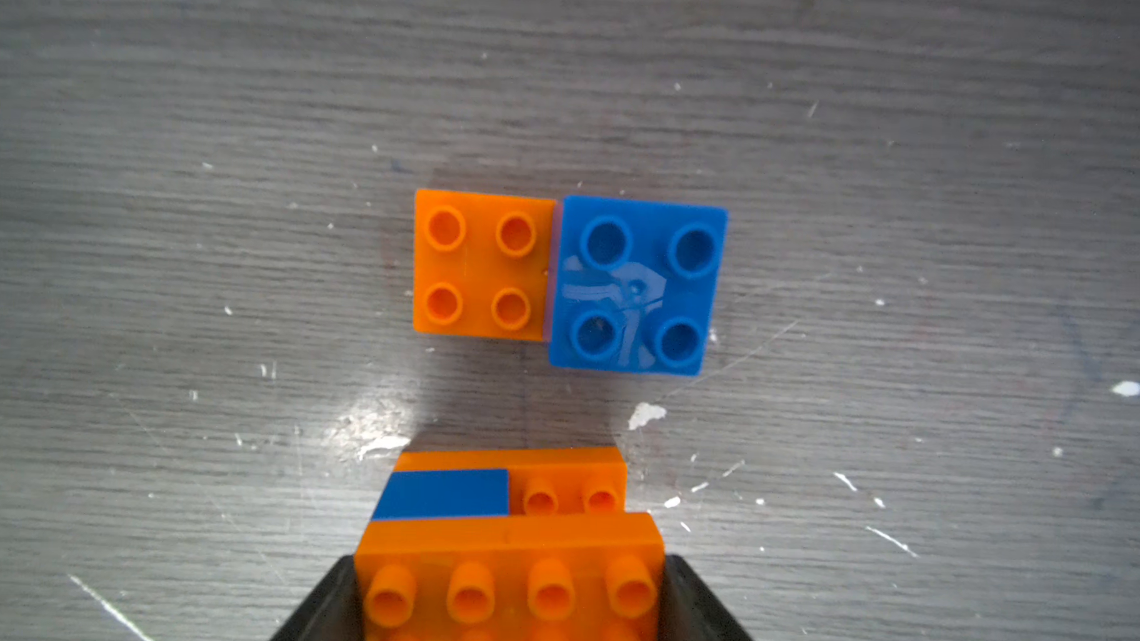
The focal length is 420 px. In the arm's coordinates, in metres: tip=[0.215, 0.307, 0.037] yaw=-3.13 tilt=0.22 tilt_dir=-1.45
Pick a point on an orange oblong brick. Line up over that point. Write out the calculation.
Orange oblong brick: at (513, 608)
Where the gripper would land: (524, 575)
Offset right in the picture ≈ -0.002 m
Offset up in the picture ≈ 0.001 m
Picture right, in the arm's axes = (cos(yaw), sin(yaw)) = (cos(-3.13), sin(-3.13)) = (-1.000, -0.012)
Picture up, in the arm's axes = (-sin(yaw), cos(yaw)) = (0.012, -1.000)
Move = offset right × picture right + offset up × picture up = -0.002 × (-1.000, -0.012) + 0.001 × (0.012, -1.000) = (0.002, -0.001) m
New position = tip + move = (0.215, 0.307) + (0.002, -0.001) = (0.217, 0.306) m
Distance to move = √(0.002² + (-0.001)²) = 0.002 m
Lined up to begin with (within 0.02 m)? 0.002 < 0.02, so yes
